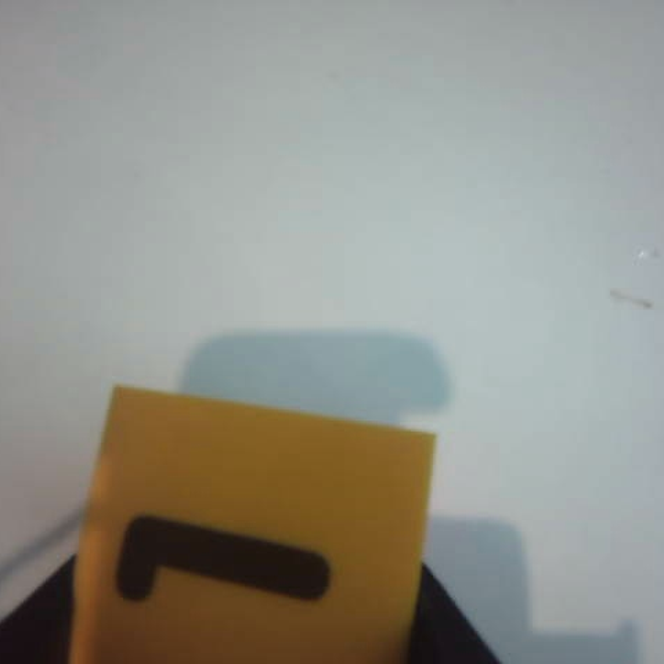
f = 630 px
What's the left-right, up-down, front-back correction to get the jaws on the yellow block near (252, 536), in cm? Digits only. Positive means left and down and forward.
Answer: [-0.1, -0.9, 0.0]
